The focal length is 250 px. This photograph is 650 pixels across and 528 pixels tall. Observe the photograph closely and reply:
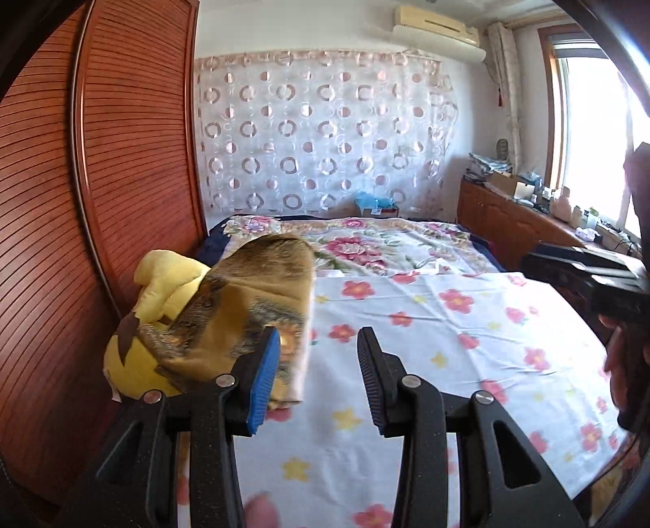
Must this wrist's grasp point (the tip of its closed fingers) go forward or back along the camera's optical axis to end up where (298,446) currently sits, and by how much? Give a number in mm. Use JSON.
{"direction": "forward", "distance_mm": 62}

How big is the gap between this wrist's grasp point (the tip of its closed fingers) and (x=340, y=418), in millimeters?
144

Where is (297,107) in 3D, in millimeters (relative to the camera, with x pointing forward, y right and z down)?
(1644, -163, -1289)

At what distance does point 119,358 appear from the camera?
0.322 m

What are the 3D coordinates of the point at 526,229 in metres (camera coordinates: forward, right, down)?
(1.217, 1.374, -0.292)

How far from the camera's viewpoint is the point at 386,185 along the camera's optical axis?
1989 millimetres

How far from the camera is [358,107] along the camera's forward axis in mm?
1654

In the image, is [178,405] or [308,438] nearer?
[178,405]

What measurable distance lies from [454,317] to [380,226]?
1.098 metres

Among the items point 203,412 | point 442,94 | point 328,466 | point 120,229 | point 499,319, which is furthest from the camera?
point 442,94

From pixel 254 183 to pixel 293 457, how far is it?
205.2cm

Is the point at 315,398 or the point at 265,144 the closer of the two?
the point at 315,398

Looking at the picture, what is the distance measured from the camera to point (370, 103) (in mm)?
1635

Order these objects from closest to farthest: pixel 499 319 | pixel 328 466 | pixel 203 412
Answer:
pixel 203 412, pixel 328 466, pixel 499 319

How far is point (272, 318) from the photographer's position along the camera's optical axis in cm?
27.8

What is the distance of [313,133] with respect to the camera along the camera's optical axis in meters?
1.762

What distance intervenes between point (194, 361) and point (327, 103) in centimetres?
200.8

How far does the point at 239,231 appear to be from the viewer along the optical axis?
122.3 centimetres

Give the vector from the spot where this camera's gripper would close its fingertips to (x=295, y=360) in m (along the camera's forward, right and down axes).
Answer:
(0.123, -0.024, 0.057)

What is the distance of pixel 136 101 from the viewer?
515 mm

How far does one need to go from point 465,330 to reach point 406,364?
0.115 metres

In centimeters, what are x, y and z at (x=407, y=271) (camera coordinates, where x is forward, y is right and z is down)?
(97.9, 36.1, -0.6)

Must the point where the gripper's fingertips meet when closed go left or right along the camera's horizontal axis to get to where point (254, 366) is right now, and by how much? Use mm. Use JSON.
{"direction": "left", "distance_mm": 23}

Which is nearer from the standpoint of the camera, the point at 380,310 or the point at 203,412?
the point at 203,412

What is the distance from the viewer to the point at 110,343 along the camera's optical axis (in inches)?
13.60

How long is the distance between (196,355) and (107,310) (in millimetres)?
562

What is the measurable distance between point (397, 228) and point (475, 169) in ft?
3.808
